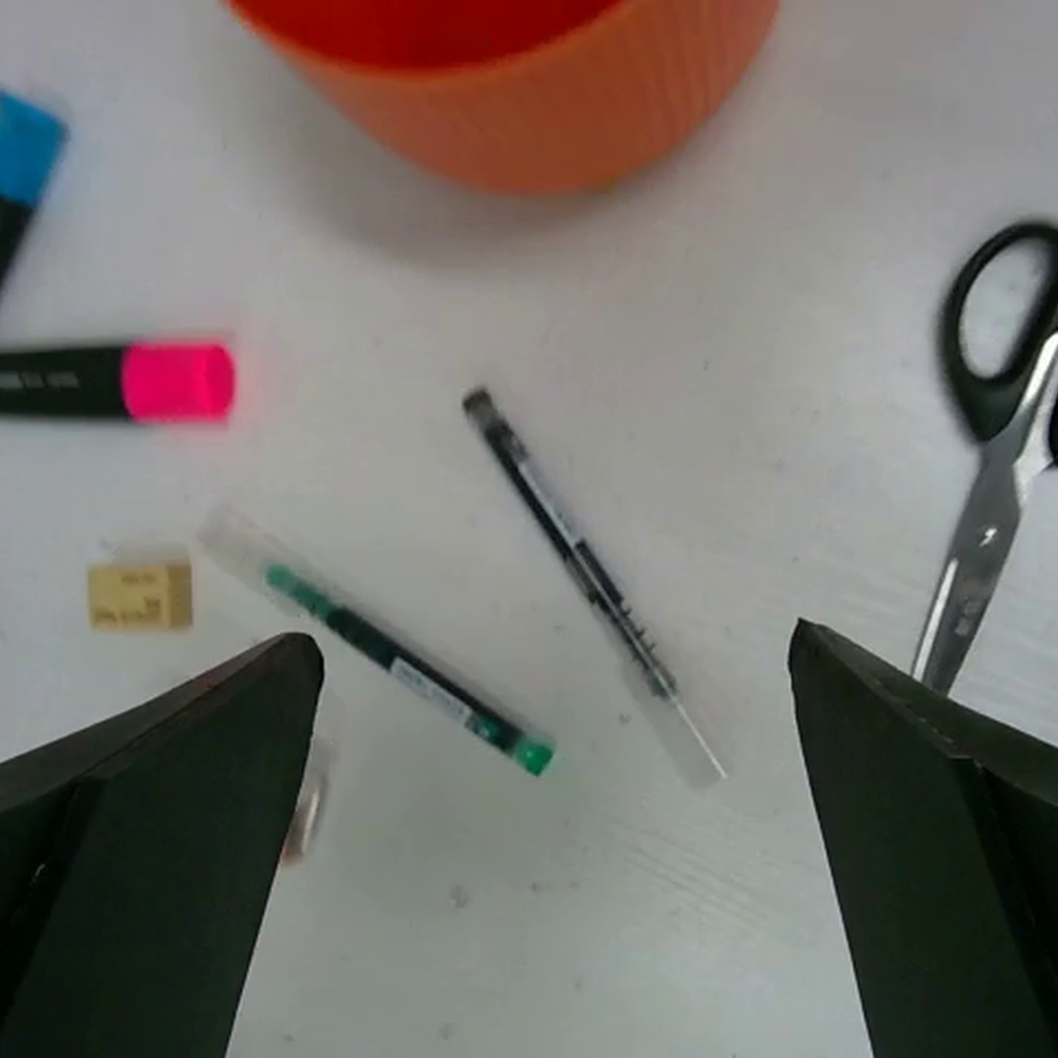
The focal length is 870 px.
### Could you tell me the width of the tan eraser @ x=131, y=596?
0.02 meters.

### What is the real-world size of the tan eraser @ x=131, y=596 at its longest?
0.03 meters.

### The tan eraser @ x=131, y=596 is how far from the camera?
0.29 meters.

